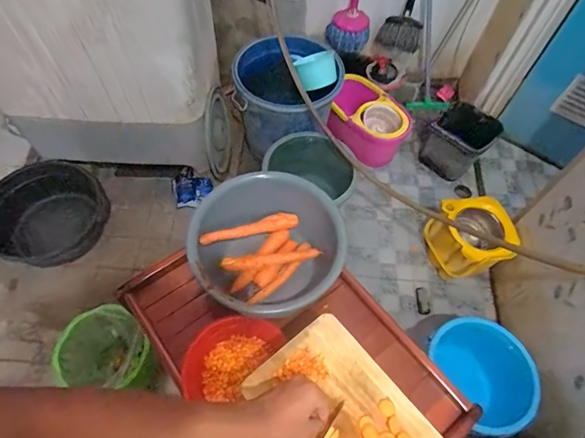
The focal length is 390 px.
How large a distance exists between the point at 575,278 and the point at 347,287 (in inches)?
27.68

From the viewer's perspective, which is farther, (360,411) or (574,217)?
(574,217)

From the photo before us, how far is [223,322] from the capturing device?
30.15 inches

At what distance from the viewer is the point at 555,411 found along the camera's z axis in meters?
1.07

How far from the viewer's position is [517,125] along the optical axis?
1.76 metres

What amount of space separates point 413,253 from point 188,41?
1143mm

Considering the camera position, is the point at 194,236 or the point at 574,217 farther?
the point at 574,217

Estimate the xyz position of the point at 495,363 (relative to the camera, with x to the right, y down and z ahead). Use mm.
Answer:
(570, 408, 1088)

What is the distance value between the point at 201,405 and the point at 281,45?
143.6 centimetres

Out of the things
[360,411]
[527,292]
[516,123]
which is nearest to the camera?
[360,411]

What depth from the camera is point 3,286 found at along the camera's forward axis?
1419 millimetres

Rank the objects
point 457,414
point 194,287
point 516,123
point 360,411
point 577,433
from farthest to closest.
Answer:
point 516,123 → point 577,433 → point 194,287 → point 457,414 → point 360,411

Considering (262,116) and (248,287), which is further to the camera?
(262,116)

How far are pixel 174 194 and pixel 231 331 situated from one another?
99.2 cm

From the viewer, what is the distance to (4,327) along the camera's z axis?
1.36m

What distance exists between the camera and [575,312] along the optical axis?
105.9cm

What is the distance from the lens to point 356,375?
1.902 ft

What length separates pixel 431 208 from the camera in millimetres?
1644

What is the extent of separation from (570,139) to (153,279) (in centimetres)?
180.1

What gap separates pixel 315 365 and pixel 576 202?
0.98 m

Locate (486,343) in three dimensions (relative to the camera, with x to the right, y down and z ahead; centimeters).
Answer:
(55.3, 35.5, 110.0)

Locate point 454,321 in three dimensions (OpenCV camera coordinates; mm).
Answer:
(479, 305, 1141)

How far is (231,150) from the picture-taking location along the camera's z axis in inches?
62.28
